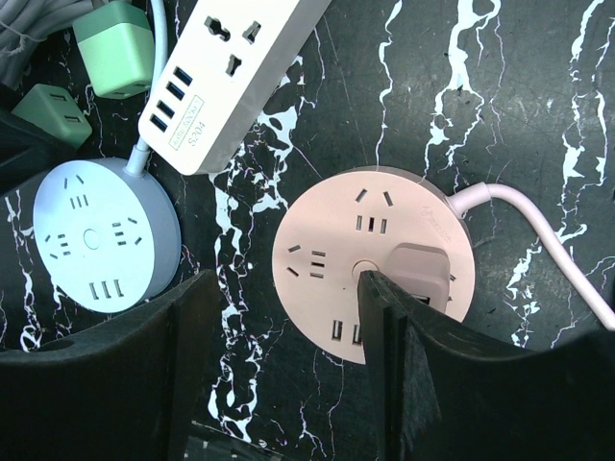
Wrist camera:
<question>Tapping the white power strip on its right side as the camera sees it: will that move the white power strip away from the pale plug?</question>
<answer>yes</answer>
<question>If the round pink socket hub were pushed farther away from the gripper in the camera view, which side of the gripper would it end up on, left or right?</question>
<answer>right</answer>
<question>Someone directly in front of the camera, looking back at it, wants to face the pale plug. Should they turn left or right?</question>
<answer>left</answer>
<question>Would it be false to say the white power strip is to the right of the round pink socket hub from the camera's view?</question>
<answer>yes</answer>
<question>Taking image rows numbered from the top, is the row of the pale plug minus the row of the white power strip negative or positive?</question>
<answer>positive</answer>
